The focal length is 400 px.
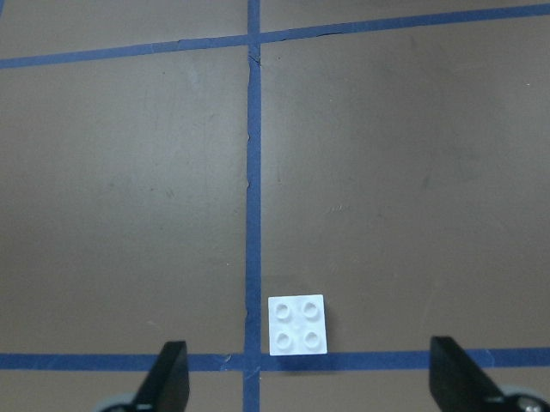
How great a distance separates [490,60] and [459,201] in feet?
0.362

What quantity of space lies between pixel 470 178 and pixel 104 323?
256mm

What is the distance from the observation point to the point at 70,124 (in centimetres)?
31.4

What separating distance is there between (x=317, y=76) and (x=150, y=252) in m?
0.175

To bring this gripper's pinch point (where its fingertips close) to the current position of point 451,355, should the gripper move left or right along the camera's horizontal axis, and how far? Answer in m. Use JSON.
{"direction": "right", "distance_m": 0.045}

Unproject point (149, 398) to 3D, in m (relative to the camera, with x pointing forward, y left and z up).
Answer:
(0.110, 0.035, -0.053)

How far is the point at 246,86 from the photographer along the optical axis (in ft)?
0.996

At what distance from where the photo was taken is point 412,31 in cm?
29.9

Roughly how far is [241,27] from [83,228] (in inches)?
7.78

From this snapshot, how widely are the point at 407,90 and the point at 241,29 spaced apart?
141mm

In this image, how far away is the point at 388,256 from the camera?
25.1 centimetres

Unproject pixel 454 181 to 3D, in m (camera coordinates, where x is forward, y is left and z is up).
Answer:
(0.260, -0.115, 0.016)

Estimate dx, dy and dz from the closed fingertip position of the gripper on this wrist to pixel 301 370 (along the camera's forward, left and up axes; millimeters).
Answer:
(76, -3, -40)

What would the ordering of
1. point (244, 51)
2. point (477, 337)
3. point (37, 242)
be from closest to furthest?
1. point (477, 337)
2. point (37, 242)
3. point (244, 51)

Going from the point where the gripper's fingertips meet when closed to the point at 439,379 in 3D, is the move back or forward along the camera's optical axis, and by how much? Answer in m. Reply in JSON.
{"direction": "back", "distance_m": 0.023}

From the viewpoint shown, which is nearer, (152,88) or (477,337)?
(477,337)

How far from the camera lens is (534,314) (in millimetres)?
229

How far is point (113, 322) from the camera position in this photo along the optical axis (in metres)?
0.261

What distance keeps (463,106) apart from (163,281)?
236mm

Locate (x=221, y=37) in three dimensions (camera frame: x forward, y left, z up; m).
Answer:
(0.321, 0.045, 0.136)

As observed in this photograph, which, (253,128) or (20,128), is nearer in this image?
(253,128)

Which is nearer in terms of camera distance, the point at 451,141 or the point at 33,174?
the point at 451,141

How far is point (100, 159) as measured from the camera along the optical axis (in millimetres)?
301

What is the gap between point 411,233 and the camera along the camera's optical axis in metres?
0.253

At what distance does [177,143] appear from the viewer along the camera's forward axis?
296 millimetres

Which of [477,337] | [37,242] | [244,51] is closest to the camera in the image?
[477,337]

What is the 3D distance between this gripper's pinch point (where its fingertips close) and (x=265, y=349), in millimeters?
90
